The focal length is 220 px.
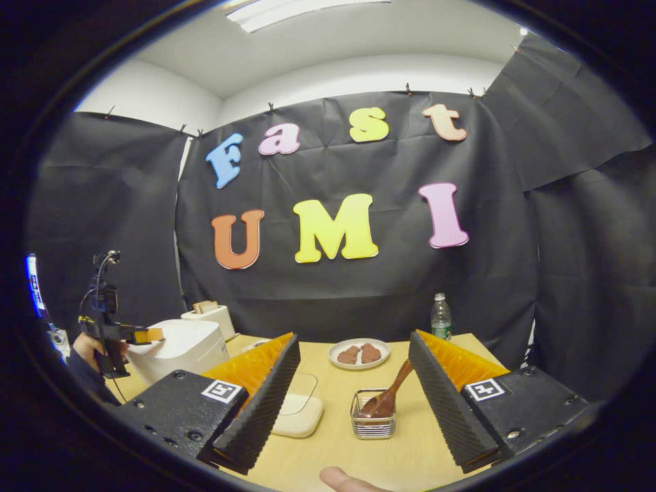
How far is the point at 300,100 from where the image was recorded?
112.0 centimetres

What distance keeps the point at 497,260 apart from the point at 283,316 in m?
0.973

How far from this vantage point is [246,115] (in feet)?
3.908

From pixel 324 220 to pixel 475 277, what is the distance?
70.0 cm

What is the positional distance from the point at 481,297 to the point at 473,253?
0.215 meters

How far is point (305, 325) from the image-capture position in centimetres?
90.9

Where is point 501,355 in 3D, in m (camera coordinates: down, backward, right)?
(0.589, -0.658, 0.797)

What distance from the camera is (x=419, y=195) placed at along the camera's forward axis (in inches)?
33.26

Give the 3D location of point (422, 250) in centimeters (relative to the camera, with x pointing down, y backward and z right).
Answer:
(1.9, -81.9, 37.7)

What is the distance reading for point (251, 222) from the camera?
102.5 cm

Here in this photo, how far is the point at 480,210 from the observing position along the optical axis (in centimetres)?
75.4

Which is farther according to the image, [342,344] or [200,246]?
[200,246]

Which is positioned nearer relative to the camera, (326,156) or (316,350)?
(316,350)

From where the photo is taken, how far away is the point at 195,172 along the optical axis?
112.7cm

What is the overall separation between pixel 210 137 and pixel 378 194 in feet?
3.965

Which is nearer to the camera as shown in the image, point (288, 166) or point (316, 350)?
point (316, 350)

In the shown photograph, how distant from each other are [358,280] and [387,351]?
35.8 cm

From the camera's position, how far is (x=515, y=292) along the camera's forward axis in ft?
2.164

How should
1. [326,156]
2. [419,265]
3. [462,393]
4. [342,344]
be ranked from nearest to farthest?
[462,393], [342,344], [419,265], [326,156]

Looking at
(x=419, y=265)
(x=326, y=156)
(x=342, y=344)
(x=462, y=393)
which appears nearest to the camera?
(x=462, y=393)

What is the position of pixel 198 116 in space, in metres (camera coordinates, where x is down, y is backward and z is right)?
(-1.212, -1.260, -1.117)

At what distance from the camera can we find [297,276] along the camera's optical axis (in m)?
0.946

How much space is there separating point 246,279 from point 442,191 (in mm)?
997
